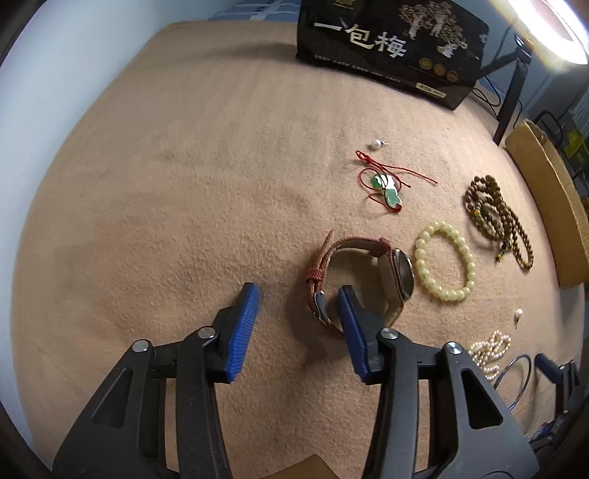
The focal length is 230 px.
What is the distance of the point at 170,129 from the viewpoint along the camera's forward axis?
0.522 feet

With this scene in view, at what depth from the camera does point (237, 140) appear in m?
0.159

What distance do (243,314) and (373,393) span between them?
92 mm

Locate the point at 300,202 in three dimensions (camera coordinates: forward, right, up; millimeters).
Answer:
(144, 3, 19)

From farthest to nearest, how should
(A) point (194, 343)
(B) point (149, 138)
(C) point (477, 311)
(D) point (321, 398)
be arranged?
1. (B) point (149, 138)
2. (C) point (477, 311)
3. (D) point (321, 398)
4. (A) point (194, 343)

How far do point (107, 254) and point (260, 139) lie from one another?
0.464 feet

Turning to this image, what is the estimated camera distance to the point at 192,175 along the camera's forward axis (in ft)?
0.471

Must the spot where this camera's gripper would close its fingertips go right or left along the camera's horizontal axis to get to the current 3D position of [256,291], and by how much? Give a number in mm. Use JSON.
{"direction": "left", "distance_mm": 20}

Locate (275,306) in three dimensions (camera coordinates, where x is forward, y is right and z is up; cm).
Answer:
(11.9, -1.1, -4.0)

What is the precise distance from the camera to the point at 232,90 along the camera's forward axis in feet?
0.605

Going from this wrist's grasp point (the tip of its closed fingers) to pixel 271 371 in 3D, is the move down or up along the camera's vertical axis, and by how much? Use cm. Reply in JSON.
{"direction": "down", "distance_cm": 4.0}

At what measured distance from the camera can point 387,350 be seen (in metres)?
0.069

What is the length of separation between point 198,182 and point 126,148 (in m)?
0.093

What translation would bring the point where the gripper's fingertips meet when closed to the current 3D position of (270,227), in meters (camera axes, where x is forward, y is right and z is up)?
(0.005, -0.015, 0.038)

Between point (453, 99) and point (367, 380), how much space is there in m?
0.332

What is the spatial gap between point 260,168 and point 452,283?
0.528ft

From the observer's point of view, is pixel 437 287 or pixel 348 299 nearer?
pixel 348 299

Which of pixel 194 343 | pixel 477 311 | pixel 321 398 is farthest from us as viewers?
pixel 477 311

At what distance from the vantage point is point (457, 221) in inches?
6.04

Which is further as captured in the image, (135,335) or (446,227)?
(446,227)

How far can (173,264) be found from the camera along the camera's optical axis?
0.121 metres

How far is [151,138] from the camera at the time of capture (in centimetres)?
15.4

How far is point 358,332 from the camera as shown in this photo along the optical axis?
0.080m

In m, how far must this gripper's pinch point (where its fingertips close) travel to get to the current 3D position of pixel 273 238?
0.034

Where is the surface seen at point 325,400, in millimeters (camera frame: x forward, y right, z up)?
(102, 17, -95)

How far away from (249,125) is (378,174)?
10.9 centimetres

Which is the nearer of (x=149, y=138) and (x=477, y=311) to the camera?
(x=477, y=311)
